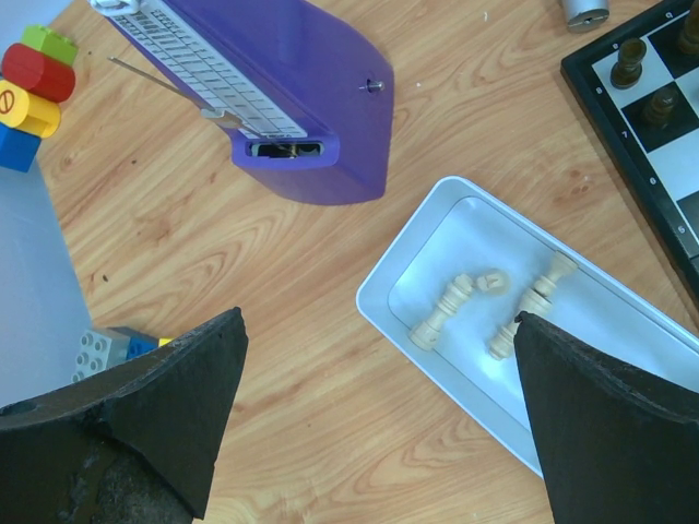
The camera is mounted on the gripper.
Operator: Is the camera closer to point x=636, y=337 than to point x=426, y=495?
Robot: yes
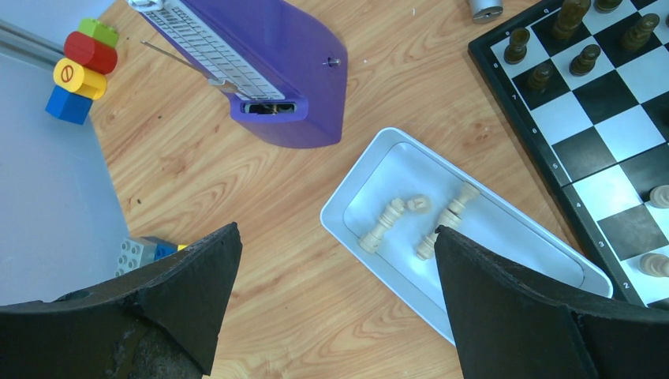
Operator: Is the camera closer to point x=531, y=288 than to point x=379, y=59?
Robot: yes
